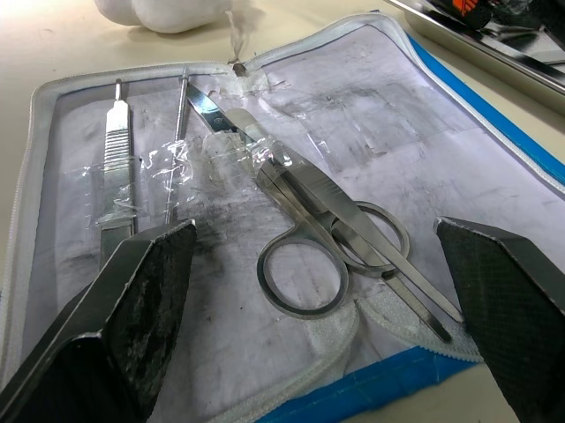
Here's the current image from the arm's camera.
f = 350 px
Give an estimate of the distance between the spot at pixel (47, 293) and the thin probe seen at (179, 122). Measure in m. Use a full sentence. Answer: The 3D distance between the spot at pixel (47, 293) and the thin probe seen at (179, 122) comes to 0.079 m.
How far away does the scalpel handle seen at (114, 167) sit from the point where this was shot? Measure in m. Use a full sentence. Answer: From the viewpoint of this photo, the scalpel handle seen at (114, 167) is 0.120 m away.
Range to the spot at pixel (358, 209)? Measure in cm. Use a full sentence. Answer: The spot at pixel (358, 209) appears at a camera distance of 11.1 cm.
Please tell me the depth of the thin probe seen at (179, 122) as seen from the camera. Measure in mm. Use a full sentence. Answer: In camera coordinates, the thin probe seen at (179, 122) has a depth of 140 mm.
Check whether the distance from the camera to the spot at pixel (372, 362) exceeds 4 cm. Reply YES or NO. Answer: YES
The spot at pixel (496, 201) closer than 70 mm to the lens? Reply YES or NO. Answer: NO
